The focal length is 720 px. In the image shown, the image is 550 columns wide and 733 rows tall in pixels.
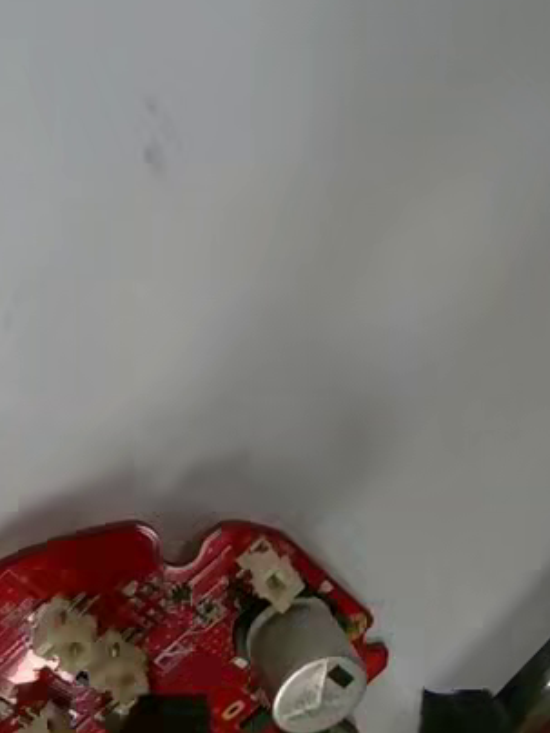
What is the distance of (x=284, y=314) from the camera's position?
110mm

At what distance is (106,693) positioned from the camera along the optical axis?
11.2cm

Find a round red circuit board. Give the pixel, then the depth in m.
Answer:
[104, 668], 0.106 m

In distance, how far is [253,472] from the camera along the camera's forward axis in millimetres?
118

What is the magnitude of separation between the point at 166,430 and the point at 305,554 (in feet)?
0.100

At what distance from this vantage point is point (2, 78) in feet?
0.311

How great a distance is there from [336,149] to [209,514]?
0.201ft

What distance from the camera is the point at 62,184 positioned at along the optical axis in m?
0.100

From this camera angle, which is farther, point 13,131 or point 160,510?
point 160,510

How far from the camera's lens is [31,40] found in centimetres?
9.4

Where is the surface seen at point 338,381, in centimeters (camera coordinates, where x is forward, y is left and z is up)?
(11.5, -1.0, -0.3)

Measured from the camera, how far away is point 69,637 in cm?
10.3

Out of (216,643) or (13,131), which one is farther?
(216,643)

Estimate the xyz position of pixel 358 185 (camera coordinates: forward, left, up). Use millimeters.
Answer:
(105, -12, 27)

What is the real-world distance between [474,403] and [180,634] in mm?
61

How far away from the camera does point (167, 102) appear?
0.098 metres
